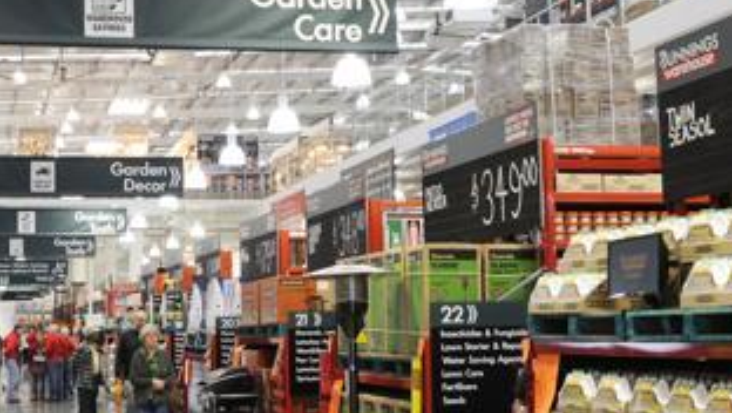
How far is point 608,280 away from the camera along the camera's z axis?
600cm

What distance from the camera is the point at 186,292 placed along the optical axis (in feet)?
64.5

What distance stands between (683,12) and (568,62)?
11.2 feet

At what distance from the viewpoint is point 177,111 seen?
29687 millimetres

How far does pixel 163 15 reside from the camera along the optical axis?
765cm

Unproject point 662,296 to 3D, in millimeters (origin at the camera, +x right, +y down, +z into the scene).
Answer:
(1470, 462, 5700)

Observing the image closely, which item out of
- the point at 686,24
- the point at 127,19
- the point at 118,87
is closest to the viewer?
the point at 127,19

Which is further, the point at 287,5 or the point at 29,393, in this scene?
the point at 29,393

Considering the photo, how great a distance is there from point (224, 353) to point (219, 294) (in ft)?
3.28

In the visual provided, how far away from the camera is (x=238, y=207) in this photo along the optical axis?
95.1 ft

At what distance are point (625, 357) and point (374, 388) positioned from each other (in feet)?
13.0

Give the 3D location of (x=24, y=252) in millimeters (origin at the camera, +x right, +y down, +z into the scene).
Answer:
(-7279, 953, 22554)

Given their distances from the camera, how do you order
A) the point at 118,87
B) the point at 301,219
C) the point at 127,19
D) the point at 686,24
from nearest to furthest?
1. the point at 127,19
2. the point at 686,24
3. the point at 301,219
4. the point at 118,87

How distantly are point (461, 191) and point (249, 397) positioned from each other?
472 cm

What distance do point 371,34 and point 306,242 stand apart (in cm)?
665

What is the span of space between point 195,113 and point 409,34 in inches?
291

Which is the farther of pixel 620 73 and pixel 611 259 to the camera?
pixel 620 73

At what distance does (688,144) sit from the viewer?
21.3 feet

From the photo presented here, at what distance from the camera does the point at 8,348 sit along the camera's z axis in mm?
24228

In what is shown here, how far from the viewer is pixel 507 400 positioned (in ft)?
27.6

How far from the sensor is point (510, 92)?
8.88 meters

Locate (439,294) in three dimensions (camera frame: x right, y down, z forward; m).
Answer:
(0.56, 0.68, 8.52)

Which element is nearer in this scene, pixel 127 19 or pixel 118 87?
pixel 127 19
